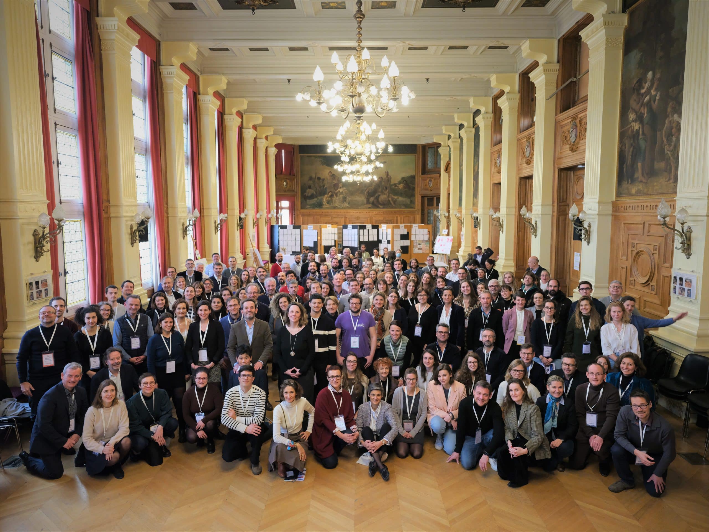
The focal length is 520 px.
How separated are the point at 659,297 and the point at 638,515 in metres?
4.00

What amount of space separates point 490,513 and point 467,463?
0.83m

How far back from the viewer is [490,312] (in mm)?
7223

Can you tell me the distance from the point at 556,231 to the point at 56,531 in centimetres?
1045

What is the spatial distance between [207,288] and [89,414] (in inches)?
137

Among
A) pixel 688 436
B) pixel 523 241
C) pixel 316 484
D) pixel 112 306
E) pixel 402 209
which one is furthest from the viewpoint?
pixel 402 209

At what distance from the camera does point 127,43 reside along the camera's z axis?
29.0ft

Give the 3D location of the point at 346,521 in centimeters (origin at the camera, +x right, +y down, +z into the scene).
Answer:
(-7, 226, 459)

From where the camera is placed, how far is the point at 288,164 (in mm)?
29500

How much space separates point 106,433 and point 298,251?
16.7 metres

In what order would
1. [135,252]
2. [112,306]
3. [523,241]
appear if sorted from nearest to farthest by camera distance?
[112,306]
[135,252]
[523,241]

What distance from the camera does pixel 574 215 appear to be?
9.52 meters

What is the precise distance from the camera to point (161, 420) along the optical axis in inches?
226

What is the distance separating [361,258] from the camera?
16562 mm

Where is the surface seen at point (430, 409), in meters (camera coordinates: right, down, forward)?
(0.88, 1.66, 6.00)

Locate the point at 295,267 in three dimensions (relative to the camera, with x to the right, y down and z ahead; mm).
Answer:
(-1633, 50, 14281)

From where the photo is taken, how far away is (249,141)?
65.6 ft

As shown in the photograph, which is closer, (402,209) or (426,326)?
(426,326)

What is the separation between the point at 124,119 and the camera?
8.84 m

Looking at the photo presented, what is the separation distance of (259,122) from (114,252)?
40.4ft

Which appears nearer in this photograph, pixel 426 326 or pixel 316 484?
pixel 316 484

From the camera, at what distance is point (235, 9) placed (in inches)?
415

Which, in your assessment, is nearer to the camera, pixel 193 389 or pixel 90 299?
pixel 193 389
